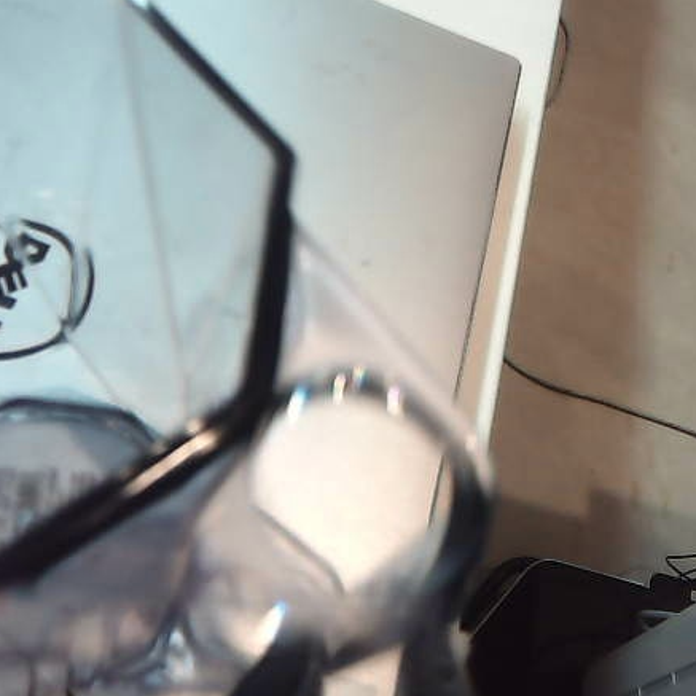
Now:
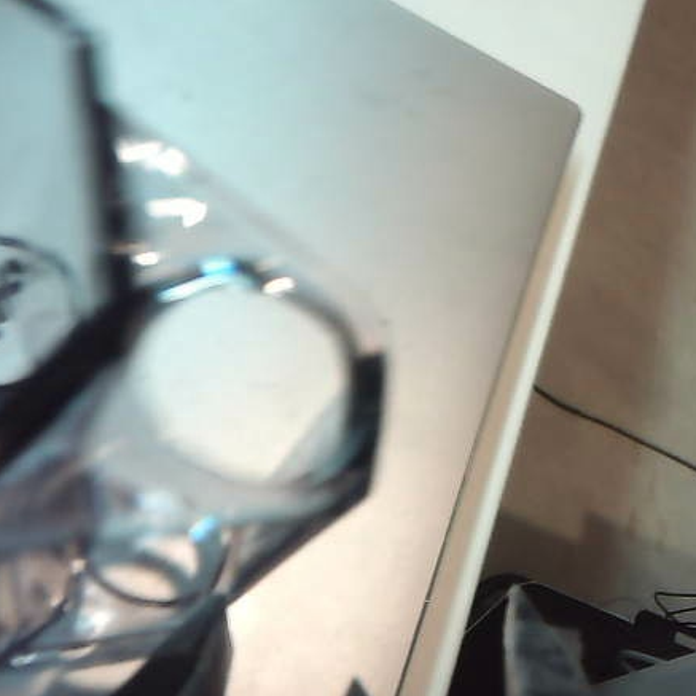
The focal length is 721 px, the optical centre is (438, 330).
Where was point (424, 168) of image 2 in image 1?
[383, 127]
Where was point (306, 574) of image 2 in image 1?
[323, 480]
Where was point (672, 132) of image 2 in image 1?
[624, 113]
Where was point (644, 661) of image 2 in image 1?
[659, 617]
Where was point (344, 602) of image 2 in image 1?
[360, 501]
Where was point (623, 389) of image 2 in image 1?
[609, 364]
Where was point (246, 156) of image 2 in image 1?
[218, 131]
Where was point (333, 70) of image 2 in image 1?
[288, 49]
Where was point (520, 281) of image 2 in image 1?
[484, 217]
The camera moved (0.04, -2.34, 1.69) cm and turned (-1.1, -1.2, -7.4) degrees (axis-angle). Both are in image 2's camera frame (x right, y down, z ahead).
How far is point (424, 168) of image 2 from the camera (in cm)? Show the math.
Match in image 1: (383, 127)
Lens distortion: small
Corrected for the turn = (383, 127) rotated by (1.1, 1.2, 7.4) degrees = (425, 108)
Shift in y = 108 − 168 = -60 px
Pixels from centre = 108 − 330 = -222 px
Depth = (focal length × move down − pixels from centre × move ahead) ÷ shift = (721 × (-2.34) − (-222) × 1.69) ÷ (-60) = (-1687.14 − (-375.18)) ÷ (-60) = -1311.96 ÷ (-60) = 21.9 cm
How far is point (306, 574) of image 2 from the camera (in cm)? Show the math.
Match in image 1: (323, 480)
Lens distortion: small
Corrected for the turn = (323, 480) rotated by (1.1, 1.2, 7.4) degrees = (321, 450)
Shift in y = 450 − 574 = -124 px
Pixels from centre = 450 − 330 = 120 px
Depth = (focal length × move down − pixels from centre × move ahead) ÷ shift = (721 × (-2.34) − 120 × 1.69) ÷ (-124) = (-1687.14 − 202.8) ÷ (-124) = -1889.94 ÷ (-124) = 15.2 cm
